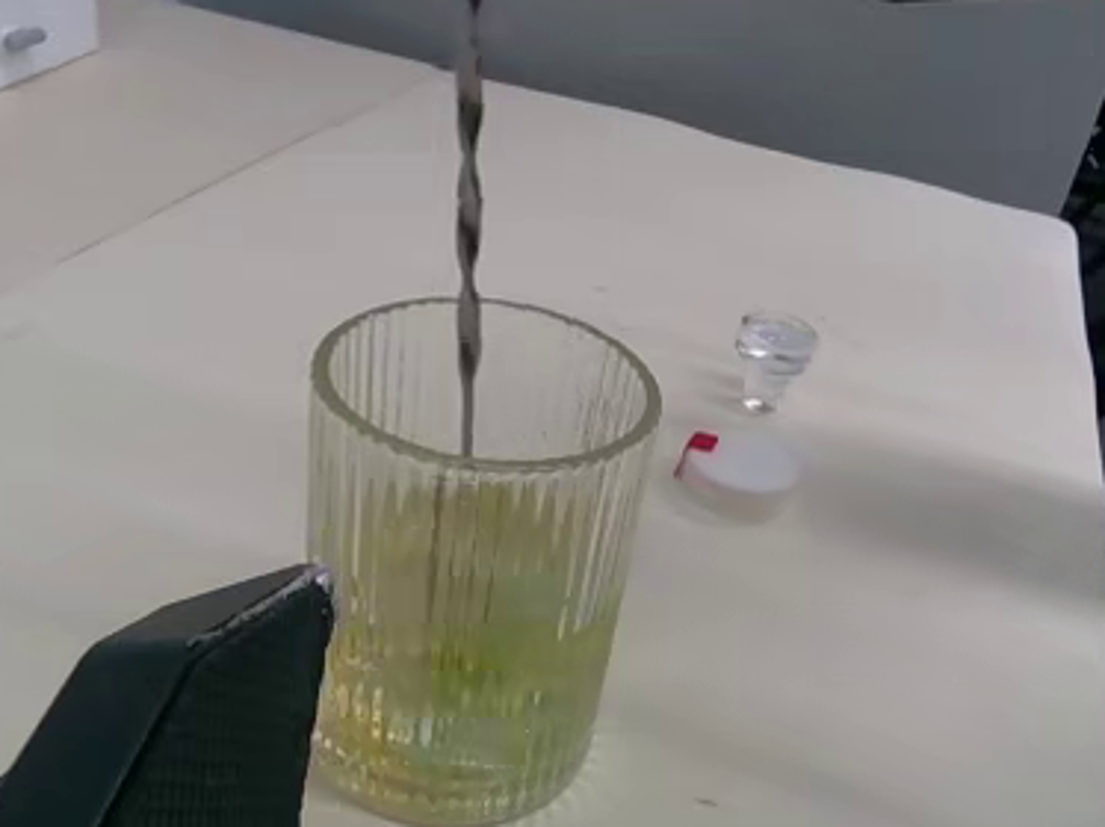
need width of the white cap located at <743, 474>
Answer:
4.1 centimetres.
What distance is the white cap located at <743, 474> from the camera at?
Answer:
38.7 centimetres.
